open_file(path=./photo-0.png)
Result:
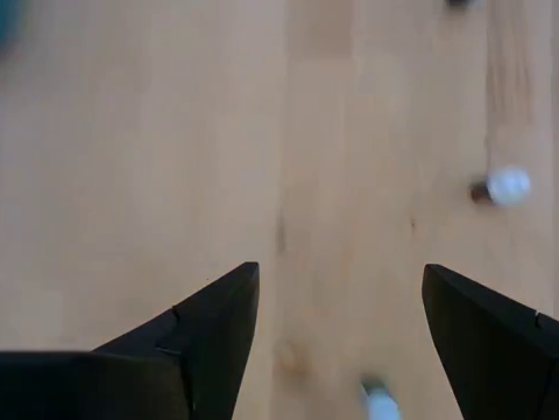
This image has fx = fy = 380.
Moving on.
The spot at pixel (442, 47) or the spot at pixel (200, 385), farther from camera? The spot at pixel (442, 47).
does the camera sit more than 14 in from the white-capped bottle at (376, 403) No.
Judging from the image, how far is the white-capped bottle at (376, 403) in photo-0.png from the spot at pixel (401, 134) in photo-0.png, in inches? Around 6.7 in.
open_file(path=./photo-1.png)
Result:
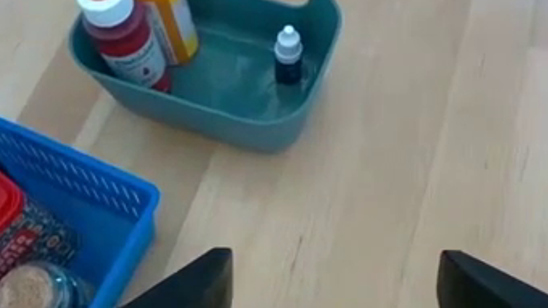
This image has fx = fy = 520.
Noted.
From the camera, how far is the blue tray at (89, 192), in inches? Around 12.7 in.
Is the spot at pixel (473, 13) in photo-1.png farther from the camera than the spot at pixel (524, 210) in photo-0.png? Yes.
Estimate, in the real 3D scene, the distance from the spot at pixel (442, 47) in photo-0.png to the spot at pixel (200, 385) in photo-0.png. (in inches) Around 10.7 in.
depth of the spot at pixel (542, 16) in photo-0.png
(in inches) Around 10.0 in.
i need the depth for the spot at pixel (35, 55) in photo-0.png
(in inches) Around 10.7 in.
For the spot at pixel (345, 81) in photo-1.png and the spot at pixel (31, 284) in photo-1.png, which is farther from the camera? The spot at pixel (345, 81) in photo-1.png.
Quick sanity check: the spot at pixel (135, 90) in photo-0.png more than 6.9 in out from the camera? Yes.
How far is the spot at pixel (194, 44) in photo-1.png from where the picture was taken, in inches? Around 14.8 in.
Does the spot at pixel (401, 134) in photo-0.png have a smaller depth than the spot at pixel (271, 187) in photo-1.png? Yes.
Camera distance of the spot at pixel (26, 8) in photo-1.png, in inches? Around 16.2 in.
